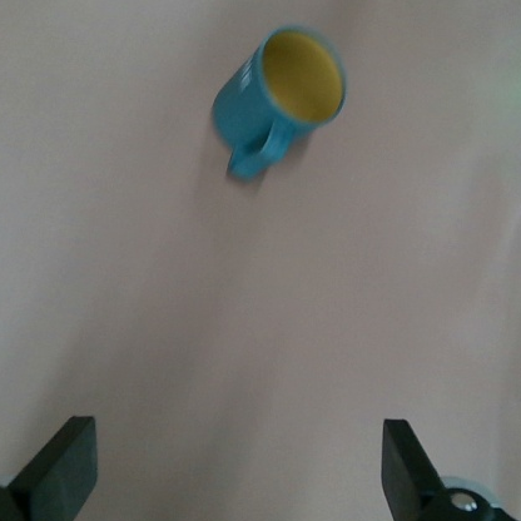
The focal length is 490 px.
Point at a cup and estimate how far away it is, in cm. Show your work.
Position in the image: (256, 112)
Edges: (222, 138), (333, 51)
Size in pixels = sqrt((333 - 222)^2 + (138 - 51)^2) = 141 px
Real size: about 11.8 cm
Depth = focal length * real size / size in pixels = 490 * 11.8 / 141 = 41.0 cm
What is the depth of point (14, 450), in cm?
32.2
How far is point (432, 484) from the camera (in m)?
0.114
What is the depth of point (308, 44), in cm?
39.0
